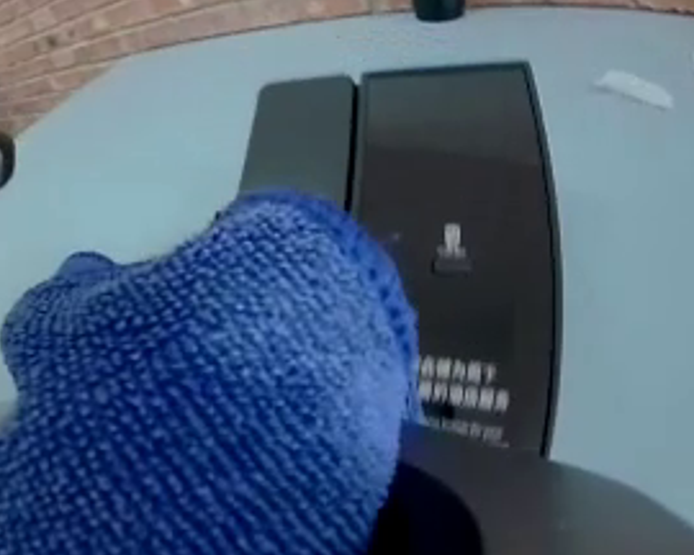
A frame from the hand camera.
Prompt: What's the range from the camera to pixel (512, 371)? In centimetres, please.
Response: 13.2cm

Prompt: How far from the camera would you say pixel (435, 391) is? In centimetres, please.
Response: 13.3cm

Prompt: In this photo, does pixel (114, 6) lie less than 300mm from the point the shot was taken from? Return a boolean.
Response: False

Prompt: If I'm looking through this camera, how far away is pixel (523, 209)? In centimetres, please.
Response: 14.4cm

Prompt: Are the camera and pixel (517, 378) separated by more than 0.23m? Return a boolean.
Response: False

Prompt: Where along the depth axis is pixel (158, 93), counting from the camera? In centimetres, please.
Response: 45.6cm

